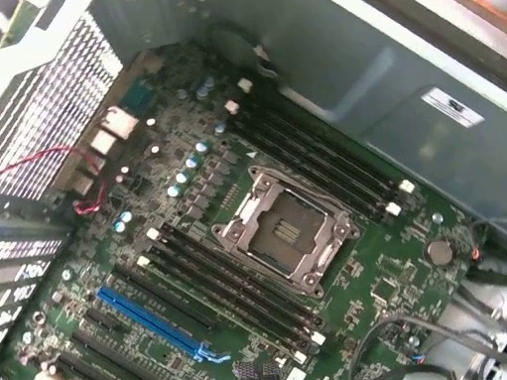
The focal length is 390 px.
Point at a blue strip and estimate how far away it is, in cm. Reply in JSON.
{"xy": [136, 313], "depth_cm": 29.9}
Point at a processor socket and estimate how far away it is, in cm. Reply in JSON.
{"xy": [286, 231], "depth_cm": 31.1}
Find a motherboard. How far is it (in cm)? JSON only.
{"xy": [251, 236], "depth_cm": 30.3}
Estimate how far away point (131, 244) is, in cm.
31.0
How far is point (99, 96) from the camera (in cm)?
26.9
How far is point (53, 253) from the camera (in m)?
0.295
